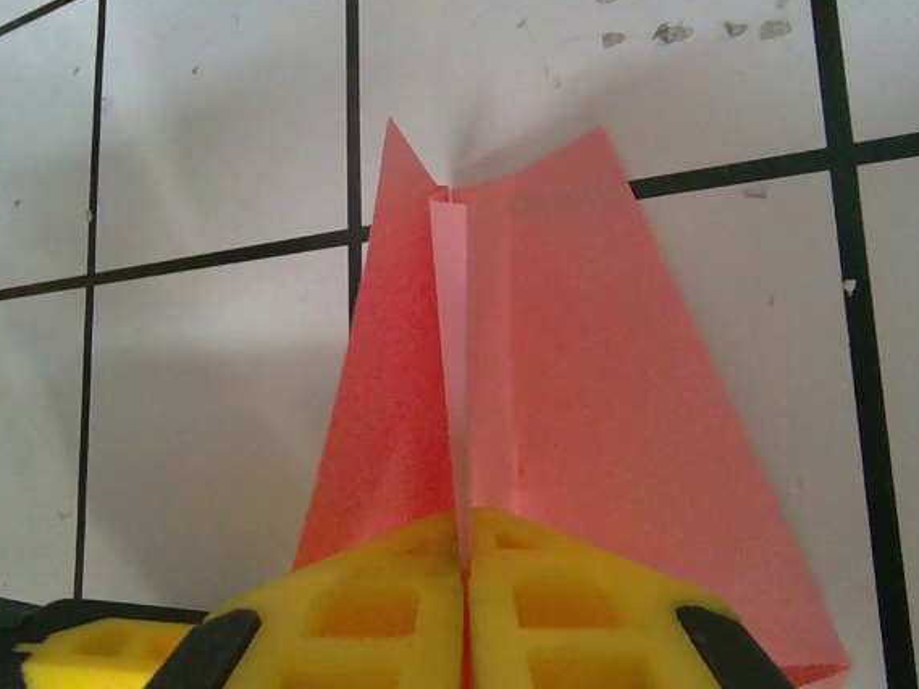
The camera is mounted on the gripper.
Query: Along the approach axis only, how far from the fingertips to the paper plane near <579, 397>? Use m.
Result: That'd be 0.035 m.
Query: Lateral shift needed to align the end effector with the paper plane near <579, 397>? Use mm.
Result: Something like 23 mm to the right.
